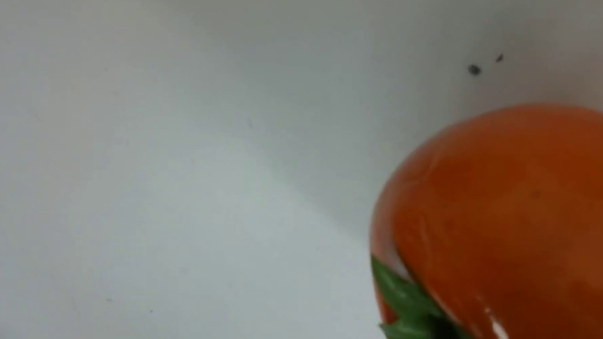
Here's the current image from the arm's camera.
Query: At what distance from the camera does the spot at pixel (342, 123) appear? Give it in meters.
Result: 0.164
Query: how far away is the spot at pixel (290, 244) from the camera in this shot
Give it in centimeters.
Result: 19.2
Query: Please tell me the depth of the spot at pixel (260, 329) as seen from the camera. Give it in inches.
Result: 8.5
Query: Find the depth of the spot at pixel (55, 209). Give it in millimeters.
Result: 256
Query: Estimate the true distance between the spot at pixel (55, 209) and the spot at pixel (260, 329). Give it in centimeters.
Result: 10.0
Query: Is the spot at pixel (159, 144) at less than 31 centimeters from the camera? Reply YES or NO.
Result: YES
